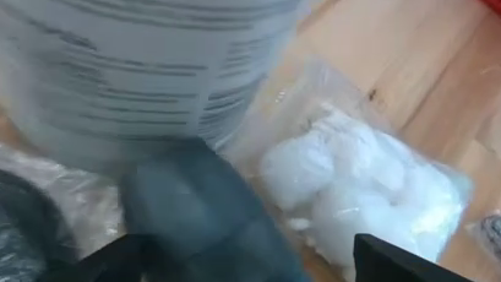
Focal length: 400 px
Which side of the image would the white canister at (141, 43) move toward on its way to the white packet at (361, 191), the left or the right?
(A) left
(B) right
Answer:
B
The white canister at (141, 43) is the target. Does the white packet at (361, 191) need to go farther from the camera or closer to it to reach it? Select one.
(A) farther
(B) closer
Answer:
B
In the image, is the white packet at (361, 191) up or down from the white canister at (141, 43)?
(A) down
(B) up
Answer:
A
